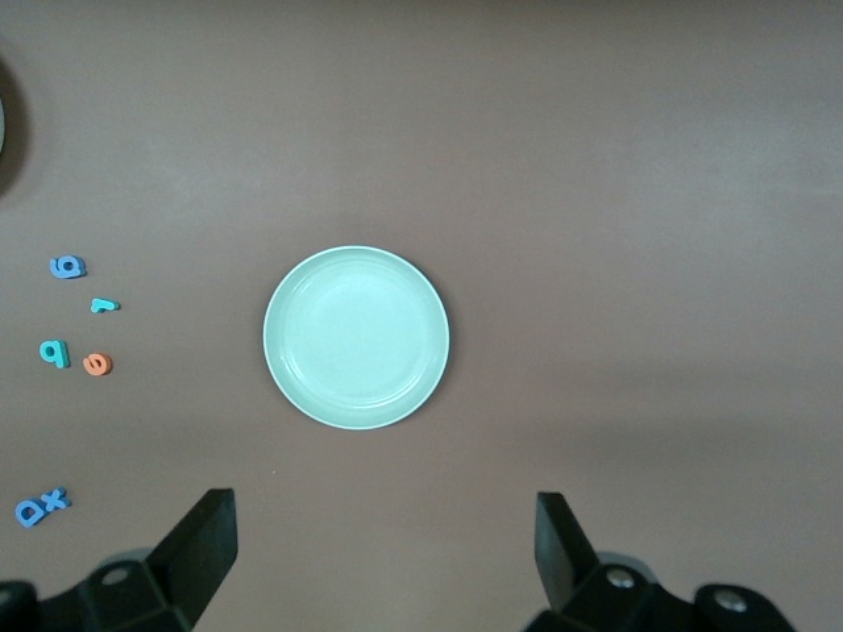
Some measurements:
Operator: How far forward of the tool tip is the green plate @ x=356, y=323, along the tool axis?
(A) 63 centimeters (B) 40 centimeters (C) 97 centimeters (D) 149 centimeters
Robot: (B)
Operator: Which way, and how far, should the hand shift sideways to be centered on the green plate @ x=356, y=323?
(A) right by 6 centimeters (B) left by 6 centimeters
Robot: (B)
